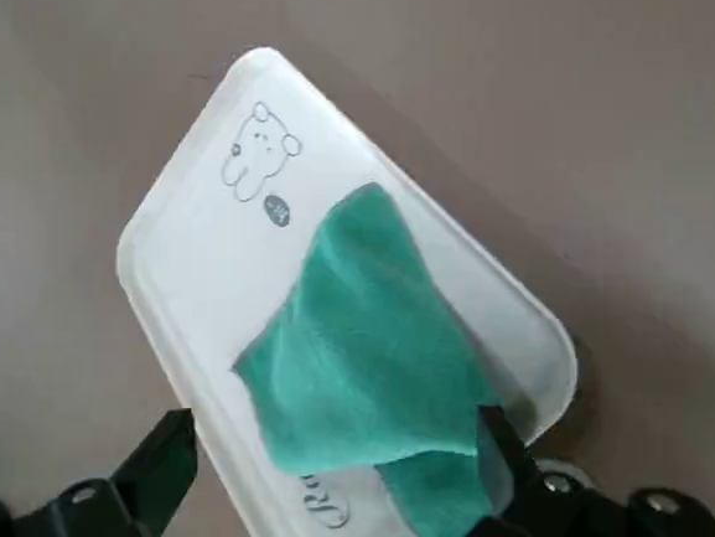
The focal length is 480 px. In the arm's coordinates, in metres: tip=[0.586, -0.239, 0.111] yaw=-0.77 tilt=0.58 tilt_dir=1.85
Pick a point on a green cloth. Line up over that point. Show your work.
Green cloth: at (361, 375)
Where the gripper would land: (423, 384)
Error right in the image ≈ -0.030 m
Error up in the image ≈ 0.003 m
Image right, in the arm's axes = (cos(yaw), sin(yaw)) = (cos(-0.77), sin(-0.77)) = (0.718, -0.696)
Image up, in the arm's axes = (-sin(yaw), cos(yaw)) = (0.696, 0.718)
Move = error right * image right + error up * image up = -0.030 * (0.718, -0.696) + 0.003 * (0.696, 0.718) = (-0.019, 0.023) m
Goal = tip + move = (0.586, -0.239) + (-0.019, 0.023) = (0.567, -0.216) m
Length of the move = sqrt((-0.019)^2 + 0.023^2) = 0.030 m
Lined up already (within 0.02 m)? 0.030 >= 0.02, so no
